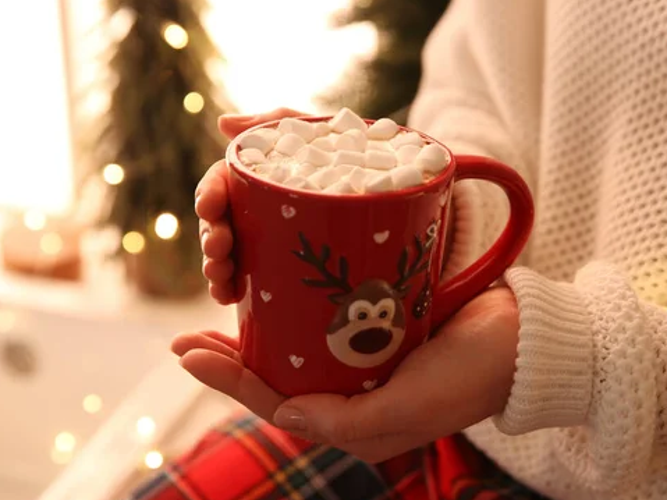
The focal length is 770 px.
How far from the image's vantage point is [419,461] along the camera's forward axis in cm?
73

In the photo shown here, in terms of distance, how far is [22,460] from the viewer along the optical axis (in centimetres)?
143

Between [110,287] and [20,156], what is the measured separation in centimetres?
48

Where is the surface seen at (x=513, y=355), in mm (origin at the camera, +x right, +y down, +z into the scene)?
(120, 71, 508)

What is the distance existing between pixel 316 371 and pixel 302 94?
1.06m

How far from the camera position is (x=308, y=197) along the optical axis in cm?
40

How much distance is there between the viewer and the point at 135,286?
142 cm

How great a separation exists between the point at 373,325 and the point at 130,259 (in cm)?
101

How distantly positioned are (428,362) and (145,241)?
0.91m

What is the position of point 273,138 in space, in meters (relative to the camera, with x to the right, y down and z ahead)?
(-0.04, -0.07, 0.46)

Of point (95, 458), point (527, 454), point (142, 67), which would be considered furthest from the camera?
point (142, 67)

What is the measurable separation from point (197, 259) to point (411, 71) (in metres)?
0.49

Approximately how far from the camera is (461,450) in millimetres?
724

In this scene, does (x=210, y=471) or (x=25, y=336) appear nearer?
(x=210, y=471)

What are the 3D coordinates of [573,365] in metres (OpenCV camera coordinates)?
(0.16, 0.08, 0.50)

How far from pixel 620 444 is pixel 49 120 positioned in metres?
1.47

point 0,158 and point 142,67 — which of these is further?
point 0,158

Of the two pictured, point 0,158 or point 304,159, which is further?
point 0,158

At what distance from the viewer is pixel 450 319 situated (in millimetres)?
530

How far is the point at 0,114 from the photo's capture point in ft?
5.54

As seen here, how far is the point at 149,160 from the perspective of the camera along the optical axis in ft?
4.07

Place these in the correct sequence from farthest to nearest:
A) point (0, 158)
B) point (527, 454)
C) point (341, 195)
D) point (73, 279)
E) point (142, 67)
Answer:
point (0, 158)
point (73, 279)
point (142, 67)
point (527, 454)
point (341, 195)

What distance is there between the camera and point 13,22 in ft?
5.22
